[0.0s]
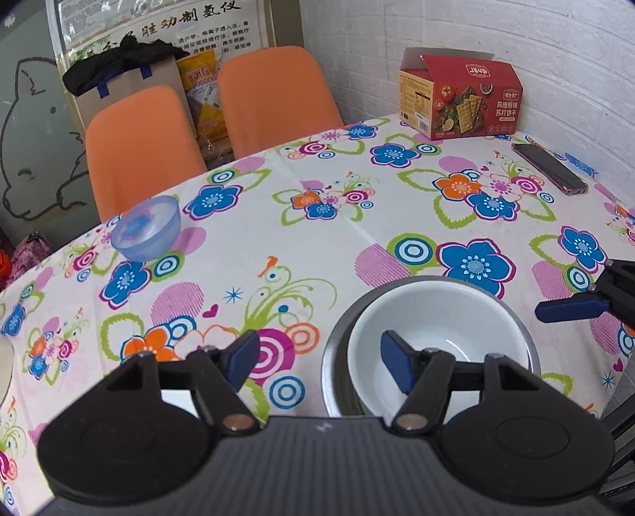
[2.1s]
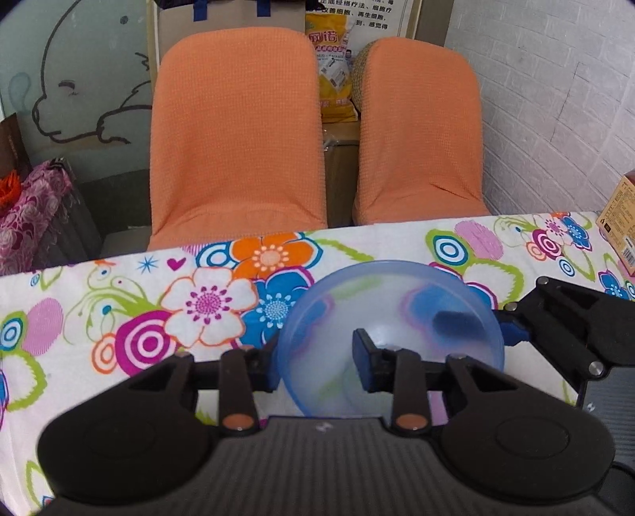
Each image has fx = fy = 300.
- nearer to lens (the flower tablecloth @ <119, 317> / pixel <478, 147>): the flower tablecloth @ <119, 317>
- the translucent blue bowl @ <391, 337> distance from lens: 15.0 cm
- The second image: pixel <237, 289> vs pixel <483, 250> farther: pixel <483, 250>
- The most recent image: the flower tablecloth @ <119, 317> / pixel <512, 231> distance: 38.0 cm
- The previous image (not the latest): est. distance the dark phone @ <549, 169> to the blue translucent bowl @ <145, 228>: 61.2 cm
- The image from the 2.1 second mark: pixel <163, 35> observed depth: 51.8 cm
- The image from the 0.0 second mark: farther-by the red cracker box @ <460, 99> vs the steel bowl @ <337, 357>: 24.2 cm
